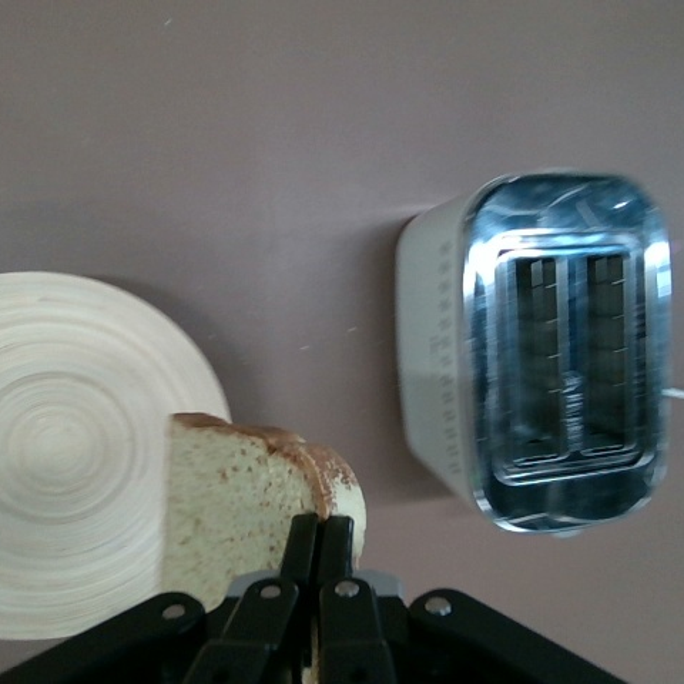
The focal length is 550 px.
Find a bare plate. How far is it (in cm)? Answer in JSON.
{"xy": [43, 381], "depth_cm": 46.0}
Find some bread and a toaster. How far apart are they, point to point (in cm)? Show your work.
Bread: pixel (238, 480), depth ~ 19.7 cm
Toaster: pixel (533, 278), depth ~ 38.7 cm
Offset across the image ~ 19.1 cm
Depth offset = 38.7 - 19.7 = 19.0 cm
Distance = sqrt(offset across the image**2 + depth offset**2) = sqrt(19.1**2 + 19.0**2) = 26.9 cm
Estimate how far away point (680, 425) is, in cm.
61.2
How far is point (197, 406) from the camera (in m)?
0.466
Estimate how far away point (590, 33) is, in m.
0.549
